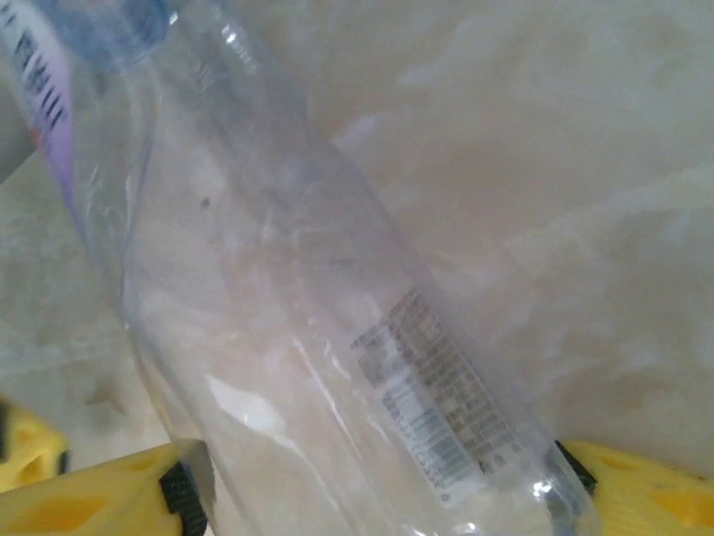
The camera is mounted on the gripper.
Measured horizontally, which is nearer the right border of the photo: the bottle @ column 301, row 344 or the blue-purple label @ column 32, row 46?
A) the bottle
B) the blue-purple label

A

False or true: from the camera, it is false that the bottle @ column 301, row 344 is right of the blue-purple label @ column 32, row 46?
A) true
B) false

B

If this photo were flipped upside down, would the blue-purple label @ column 32, row 46 appear below the bottle @ column 301, row 344?
A) no
B) yes

B

